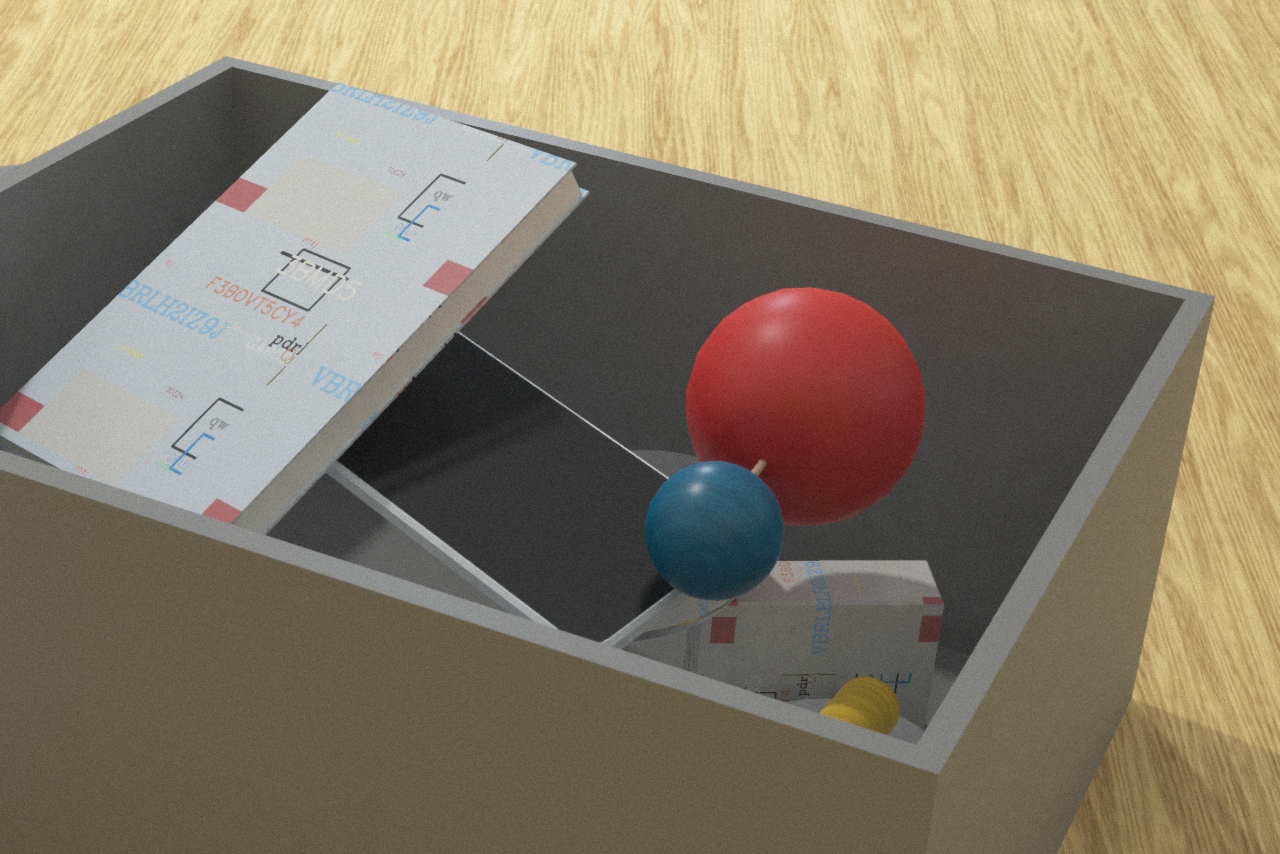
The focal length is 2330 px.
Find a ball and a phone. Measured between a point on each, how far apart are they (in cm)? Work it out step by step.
Ball: at (714, 530), depth ≈ 69.4 cm
Phone: at (515, 496), depth ≈ 75.1 cm
Difference in the image plane ≈ 6.3 cm
Depth difference = 75.1 - 69.4 = 5.7 cm
Distance = sqrt(difference in the image plane^2 + depth difference^2) = sqrt(6.3^2 + 5.7^2) = 8.5 cm
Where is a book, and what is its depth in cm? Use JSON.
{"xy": [292, 310], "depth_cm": 78.2}
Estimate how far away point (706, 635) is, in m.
0.798
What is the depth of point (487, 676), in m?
0.606
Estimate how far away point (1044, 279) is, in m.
0.813
